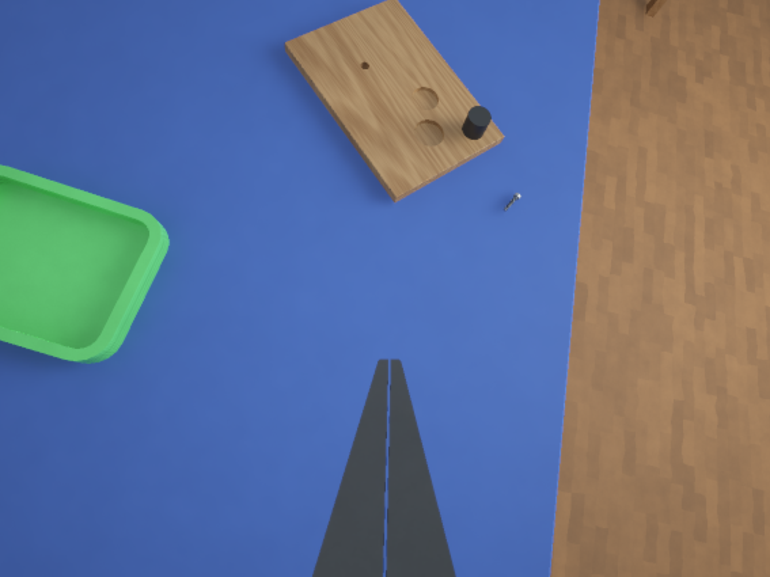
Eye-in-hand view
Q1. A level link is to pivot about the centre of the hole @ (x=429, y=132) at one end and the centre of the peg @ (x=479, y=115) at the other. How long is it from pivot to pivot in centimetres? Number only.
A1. 3.8

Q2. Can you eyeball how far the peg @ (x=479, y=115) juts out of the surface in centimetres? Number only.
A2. 1.8

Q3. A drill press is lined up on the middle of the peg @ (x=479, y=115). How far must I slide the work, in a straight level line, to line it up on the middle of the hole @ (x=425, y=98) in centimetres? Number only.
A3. 4.8

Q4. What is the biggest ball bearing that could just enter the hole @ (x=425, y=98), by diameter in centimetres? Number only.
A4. 2.3

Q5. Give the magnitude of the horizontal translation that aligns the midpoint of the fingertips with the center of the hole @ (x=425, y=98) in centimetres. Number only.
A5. 24.8

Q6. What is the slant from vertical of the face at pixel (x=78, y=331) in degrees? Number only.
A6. 90

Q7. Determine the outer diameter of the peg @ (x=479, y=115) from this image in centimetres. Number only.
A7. 1.9

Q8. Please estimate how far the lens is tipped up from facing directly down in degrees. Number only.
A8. 18

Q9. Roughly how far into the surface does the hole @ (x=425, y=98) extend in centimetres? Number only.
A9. 0.4

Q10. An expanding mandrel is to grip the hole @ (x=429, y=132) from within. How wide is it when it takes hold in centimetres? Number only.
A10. 2.5

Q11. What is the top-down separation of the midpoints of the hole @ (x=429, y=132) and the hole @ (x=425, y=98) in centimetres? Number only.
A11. 3.3

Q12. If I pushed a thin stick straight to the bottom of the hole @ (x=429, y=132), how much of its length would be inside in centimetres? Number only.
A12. 0.4

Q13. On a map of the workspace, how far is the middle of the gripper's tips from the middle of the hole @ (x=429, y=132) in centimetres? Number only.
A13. 21.6

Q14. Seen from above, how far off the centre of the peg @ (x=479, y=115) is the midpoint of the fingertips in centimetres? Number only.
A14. 23.5

